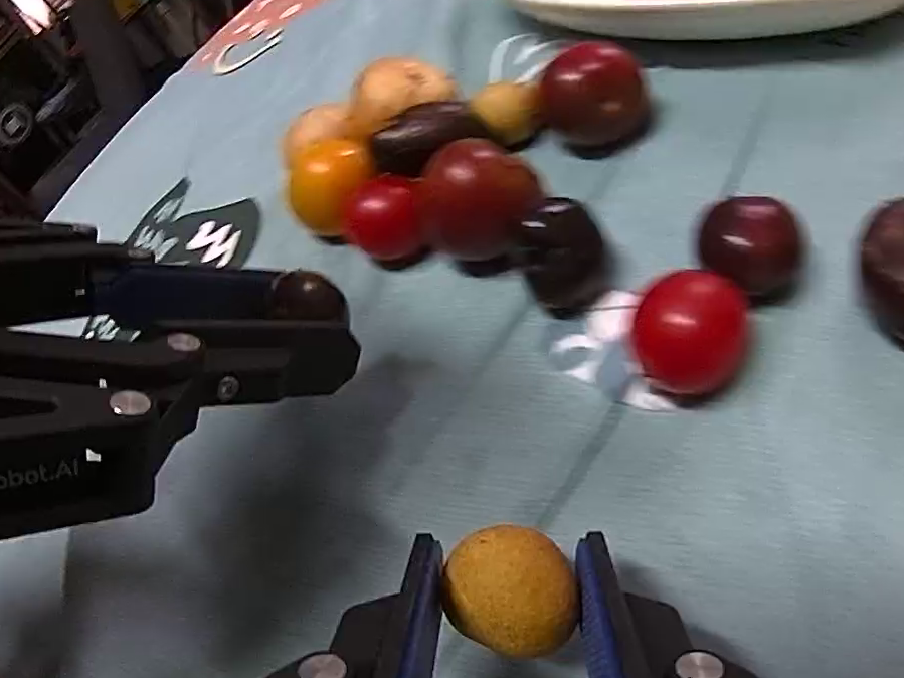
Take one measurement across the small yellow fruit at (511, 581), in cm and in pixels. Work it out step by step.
Real size ≈ 2.5 cm
Opposite edges: (511, 523), (511, 658)
Size in the image = 658 - 523 = 135 px
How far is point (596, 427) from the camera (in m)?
0.16
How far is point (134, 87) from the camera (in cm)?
163.6
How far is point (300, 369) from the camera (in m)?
0.14
